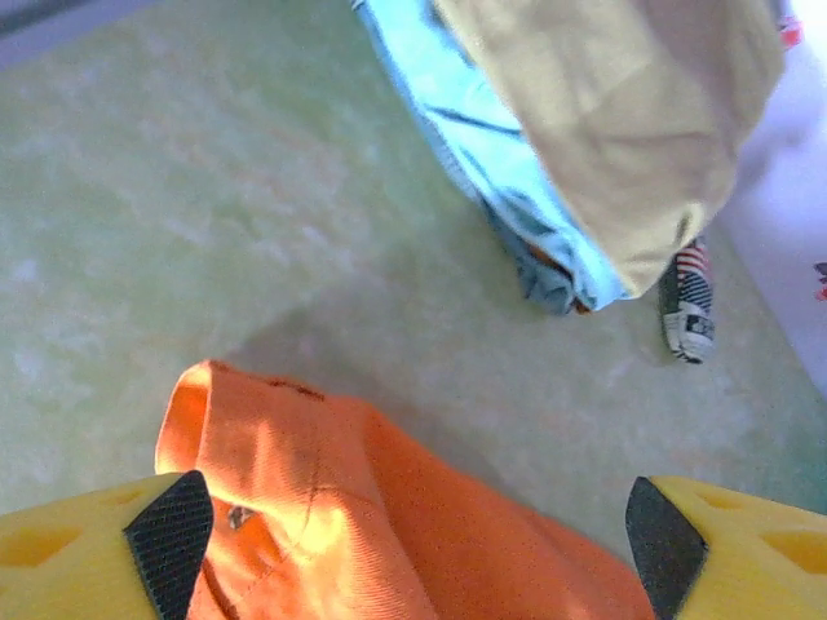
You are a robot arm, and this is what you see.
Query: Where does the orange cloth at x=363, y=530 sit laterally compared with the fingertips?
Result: 2.1 cm left
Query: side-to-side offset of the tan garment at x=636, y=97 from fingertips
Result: 11.5 cm right
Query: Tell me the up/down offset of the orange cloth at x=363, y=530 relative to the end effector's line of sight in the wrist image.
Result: 9.5 cm down
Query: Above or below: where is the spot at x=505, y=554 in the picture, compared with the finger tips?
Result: below
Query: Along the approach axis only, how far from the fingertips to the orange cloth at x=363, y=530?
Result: 5.8 cm
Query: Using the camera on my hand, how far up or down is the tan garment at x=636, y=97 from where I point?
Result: 4.0 cm up
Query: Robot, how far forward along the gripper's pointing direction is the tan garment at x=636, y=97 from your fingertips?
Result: 22.8 cm
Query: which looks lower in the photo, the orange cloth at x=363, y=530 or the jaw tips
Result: the orange cloth at x=363, y=530
